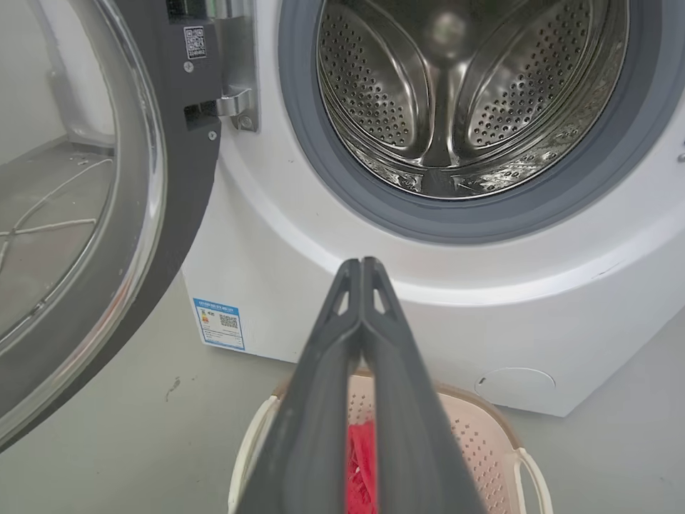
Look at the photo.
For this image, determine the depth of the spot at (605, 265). 35.5 cm.
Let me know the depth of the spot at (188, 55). 25.7 cm.
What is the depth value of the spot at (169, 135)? 27.3 cm.
